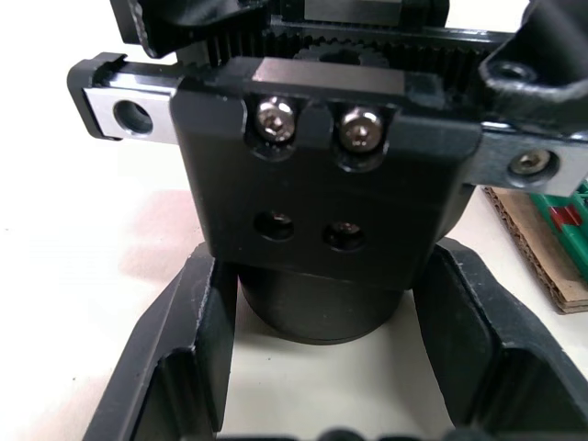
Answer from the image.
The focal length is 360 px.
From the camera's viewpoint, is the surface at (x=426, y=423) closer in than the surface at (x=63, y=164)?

yes

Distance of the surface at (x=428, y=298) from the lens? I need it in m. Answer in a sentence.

From the viewpoint of this photo, the surface at (x=428, y=298) is 0.077 m away.

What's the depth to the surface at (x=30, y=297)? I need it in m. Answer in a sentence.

The camera sees the surface at (x=30, y=297) at a depth of 0.095 m.

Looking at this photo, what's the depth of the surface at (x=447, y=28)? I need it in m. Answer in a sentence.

In camera coordinates, the surface at (x=447, y=28) has a depth of 0.063 m.

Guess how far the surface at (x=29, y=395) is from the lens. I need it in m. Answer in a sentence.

The distance between the lens and the surface at (x=29, y=395) is 0.079 m.

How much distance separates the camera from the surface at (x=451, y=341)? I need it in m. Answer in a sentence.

In camera coordinates, the surface at (x=451, y=341) has a depth of 0.067 m.

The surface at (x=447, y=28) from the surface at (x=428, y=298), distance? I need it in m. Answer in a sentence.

Going straight from the surface at (x=447, y=28) to the surface at (x=428, y=298) covers 0.052 m.

